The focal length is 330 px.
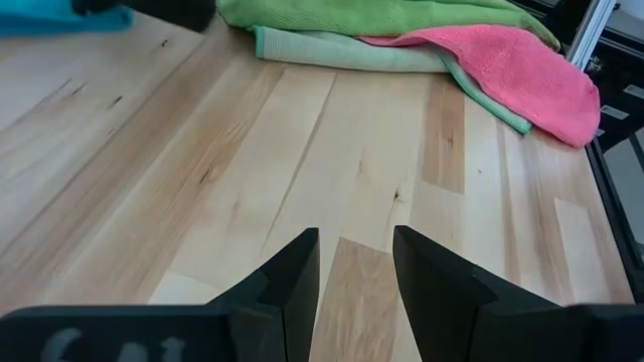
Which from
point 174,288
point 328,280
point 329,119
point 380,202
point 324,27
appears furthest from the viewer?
point 324,27

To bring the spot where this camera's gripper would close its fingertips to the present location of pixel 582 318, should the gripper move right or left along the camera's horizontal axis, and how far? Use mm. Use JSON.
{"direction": "right", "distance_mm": 19}

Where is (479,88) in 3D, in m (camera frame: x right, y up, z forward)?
(0.164, 0.101, 0.343)

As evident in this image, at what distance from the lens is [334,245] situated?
210mm

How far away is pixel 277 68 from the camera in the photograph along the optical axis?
0.296 metres

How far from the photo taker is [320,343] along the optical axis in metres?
0.176

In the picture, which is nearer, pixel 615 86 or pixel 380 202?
pixel 380 202

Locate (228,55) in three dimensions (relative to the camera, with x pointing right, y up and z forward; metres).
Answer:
(-0.086, 0.115, 0.290)

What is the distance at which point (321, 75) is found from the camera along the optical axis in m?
0.306

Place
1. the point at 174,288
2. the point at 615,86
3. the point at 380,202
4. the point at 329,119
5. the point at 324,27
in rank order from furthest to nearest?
the point at 615,86 → the point at 324,27 → the point at 329,119 → the point at 380,202 → the point at 174,288

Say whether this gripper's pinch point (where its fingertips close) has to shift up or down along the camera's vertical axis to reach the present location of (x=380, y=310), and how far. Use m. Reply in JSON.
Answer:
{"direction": "down", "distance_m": 0.056}

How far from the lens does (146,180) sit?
0.670 ft

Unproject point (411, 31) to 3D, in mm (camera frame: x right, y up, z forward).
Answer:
(86, 154, 325)

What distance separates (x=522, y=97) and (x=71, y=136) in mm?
408

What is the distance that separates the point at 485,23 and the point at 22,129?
0.412m

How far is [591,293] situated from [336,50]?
0.286 m

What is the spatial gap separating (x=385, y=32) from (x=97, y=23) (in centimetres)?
26.0

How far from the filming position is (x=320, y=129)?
0.875 feet

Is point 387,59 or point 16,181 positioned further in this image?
point 387,59

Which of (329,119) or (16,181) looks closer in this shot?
(16,181)

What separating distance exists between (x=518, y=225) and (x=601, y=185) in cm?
13.3

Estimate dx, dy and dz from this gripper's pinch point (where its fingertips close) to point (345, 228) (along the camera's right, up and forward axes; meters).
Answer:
(0.004, -0.011, 0.110)

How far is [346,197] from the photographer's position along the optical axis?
23.4cm

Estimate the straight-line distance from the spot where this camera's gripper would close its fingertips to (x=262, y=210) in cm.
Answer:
11.4

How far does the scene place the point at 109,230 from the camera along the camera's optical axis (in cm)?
18.2

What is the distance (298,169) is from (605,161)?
334 mm

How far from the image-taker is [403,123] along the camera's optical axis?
0.296 metres
